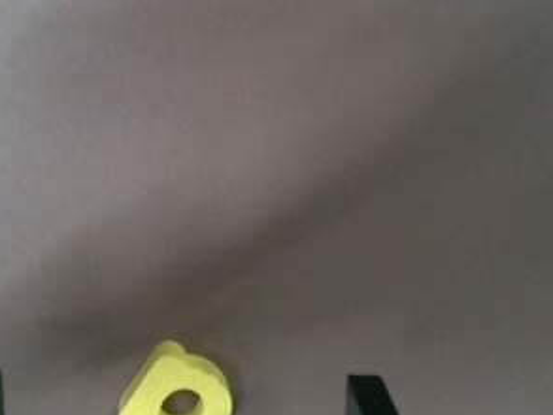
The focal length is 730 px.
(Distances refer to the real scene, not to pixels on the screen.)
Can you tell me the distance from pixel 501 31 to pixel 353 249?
65 millimetres

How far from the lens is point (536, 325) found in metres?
0.201

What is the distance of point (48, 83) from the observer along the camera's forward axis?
0.167m

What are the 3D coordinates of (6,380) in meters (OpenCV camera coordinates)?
(-0.069, 0.044, 0.185)

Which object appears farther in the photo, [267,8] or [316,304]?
[316,304]

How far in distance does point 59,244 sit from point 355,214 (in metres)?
0.074

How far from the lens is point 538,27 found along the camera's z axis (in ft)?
0.588

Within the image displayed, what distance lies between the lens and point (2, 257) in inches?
6.96

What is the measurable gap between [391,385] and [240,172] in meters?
0.071

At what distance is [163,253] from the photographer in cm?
18.2

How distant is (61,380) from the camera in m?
0.187

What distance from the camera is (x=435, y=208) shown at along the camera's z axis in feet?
0.617

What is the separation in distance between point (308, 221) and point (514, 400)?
0.077 metres

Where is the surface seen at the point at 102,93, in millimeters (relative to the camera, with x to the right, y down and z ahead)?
(-41, -27, 169)

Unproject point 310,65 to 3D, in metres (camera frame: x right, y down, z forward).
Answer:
(0.008, -0.034, 0.174)

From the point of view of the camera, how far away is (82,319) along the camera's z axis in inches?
7.23

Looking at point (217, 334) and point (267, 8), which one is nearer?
point (267, 8)

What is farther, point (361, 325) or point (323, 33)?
point (361, 325)

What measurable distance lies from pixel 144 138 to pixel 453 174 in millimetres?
78

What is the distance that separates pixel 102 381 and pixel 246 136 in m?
0.073

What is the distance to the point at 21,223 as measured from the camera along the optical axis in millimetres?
175
